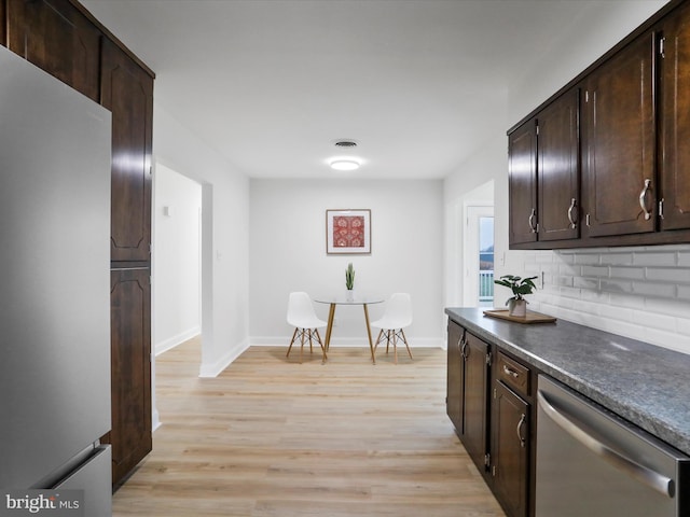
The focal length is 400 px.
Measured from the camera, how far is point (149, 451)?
2.48 meters

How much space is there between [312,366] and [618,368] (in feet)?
12.0

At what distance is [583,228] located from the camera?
1752mm

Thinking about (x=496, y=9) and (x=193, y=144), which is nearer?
(x=496, y=9)

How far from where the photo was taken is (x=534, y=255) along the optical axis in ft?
8.83

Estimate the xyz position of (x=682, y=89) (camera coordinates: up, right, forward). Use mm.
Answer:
(512, 1025, 1223)

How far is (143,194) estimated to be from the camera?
7.70 ft

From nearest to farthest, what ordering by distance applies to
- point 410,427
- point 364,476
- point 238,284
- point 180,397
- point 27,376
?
point 27,376 → point 364,476 → point 410,427 → point 180,397 → point 238,284

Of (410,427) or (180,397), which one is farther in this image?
(180,397)

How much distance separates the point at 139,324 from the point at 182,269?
12.8ft

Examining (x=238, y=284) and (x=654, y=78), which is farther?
(x=238, y=284)

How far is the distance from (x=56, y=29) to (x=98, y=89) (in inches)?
12.1

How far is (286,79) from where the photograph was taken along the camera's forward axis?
250cm

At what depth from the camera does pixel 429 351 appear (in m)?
5.35

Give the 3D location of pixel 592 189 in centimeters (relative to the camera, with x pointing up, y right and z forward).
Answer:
(29, 103, 168)

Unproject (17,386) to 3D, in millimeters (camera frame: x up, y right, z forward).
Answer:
(-270, -691, 851)

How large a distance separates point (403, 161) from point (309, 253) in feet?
6.33

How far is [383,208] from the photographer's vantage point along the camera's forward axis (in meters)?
5.70

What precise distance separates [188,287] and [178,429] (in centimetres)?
355

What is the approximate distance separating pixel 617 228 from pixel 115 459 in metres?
2.57

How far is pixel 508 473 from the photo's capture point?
70.8 inches

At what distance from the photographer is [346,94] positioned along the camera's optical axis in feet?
8.93

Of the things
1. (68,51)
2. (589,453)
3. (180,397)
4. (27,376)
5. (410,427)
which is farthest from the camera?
(180,397)
